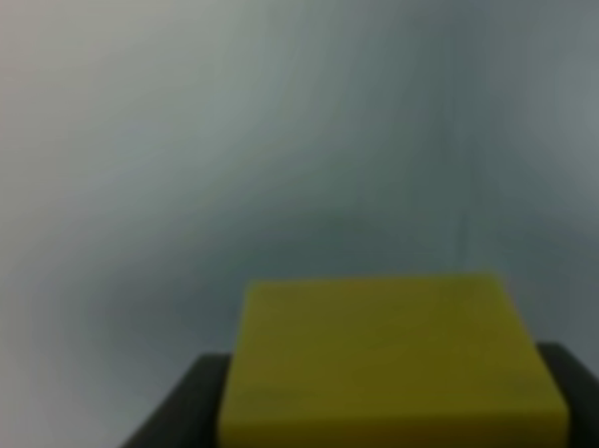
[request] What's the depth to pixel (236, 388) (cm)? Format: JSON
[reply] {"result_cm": 10}
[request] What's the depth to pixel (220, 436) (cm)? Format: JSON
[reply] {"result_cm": 10}
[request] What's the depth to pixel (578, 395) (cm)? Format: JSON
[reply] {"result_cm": 10}
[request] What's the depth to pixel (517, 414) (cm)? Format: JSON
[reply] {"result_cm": 10}
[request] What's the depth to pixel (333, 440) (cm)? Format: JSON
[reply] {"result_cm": 10}
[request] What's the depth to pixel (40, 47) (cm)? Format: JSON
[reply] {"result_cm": 17}
